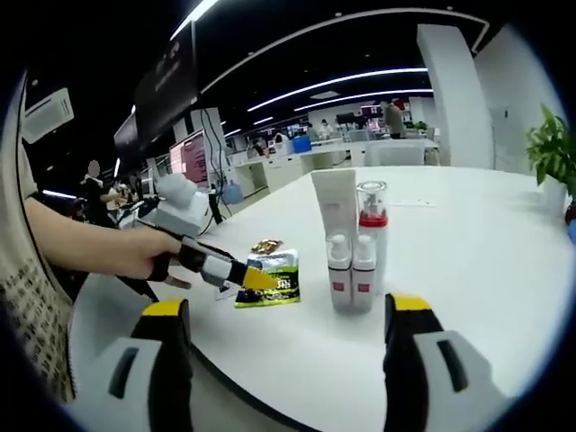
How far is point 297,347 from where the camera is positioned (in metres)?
0.20

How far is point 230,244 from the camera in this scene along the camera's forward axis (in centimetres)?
53.1

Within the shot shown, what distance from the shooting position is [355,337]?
0.636 feet

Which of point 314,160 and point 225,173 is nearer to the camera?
point 314,160

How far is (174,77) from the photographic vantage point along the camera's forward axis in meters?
0.42

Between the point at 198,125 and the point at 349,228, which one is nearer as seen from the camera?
the point at 349,228

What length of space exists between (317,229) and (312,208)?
15.6 centimetres

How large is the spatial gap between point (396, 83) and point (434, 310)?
623.9 centimetres

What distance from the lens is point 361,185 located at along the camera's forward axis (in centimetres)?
22.6

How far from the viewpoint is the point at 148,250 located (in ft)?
0.58

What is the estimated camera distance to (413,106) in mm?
4064

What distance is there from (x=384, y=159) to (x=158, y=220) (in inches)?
50.56

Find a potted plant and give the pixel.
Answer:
(552, 148)

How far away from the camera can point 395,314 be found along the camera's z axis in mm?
74

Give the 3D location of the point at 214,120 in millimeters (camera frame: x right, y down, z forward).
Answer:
(-1893, -2505, 4283)

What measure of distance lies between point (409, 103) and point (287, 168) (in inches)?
186.38

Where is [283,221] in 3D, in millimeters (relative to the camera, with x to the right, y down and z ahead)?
(-8, 21, 592)

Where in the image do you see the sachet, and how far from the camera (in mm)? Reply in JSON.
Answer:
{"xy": [274, 286], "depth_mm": 239}

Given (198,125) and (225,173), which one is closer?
(225,173)
